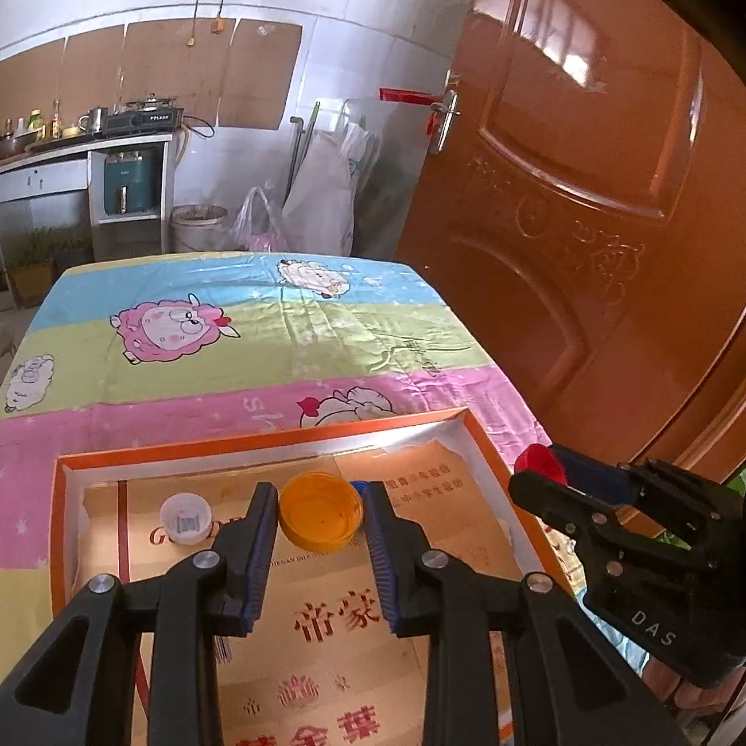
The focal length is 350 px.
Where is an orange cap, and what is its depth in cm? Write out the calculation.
Pixel: (319, 512)
Edges: (321, 471), (321, 555)
Size in pixels = 555 - 471 = 84 px
Real size ≈ 3.1 cm
Distance = focal length * real size / size in pixels = 350 * 3.1 / 84 = 12.9 cm
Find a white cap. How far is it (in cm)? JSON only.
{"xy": [185, 519], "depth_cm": 18.4}
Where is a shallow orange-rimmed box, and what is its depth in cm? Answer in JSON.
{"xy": [222, 449], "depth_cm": 21.0}
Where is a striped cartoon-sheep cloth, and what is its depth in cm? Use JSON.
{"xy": [240, 343], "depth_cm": 32.1}
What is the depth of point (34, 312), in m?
1.22
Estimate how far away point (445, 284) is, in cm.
80.0
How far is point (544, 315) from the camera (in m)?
0.55
